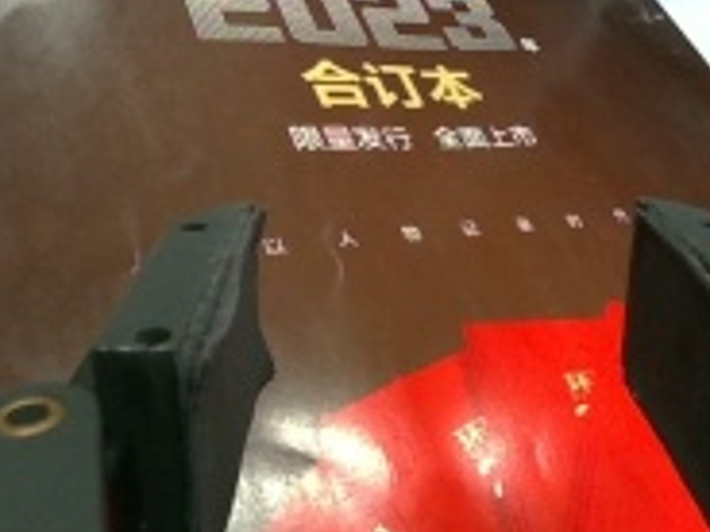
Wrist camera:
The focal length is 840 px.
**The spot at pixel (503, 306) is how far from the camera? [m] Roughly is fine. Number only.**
0.14

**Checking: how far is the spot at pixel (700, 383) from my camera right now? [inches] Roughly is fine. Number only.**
3

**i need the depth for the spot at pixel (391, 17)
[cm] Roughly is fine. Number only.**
18

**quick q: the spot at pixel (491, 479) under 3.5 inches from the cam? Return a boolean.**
False

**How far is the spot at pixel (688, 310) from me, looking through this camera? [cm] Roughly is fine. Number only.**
9

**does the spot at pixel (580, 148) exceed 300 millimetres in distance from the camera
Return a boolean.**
False

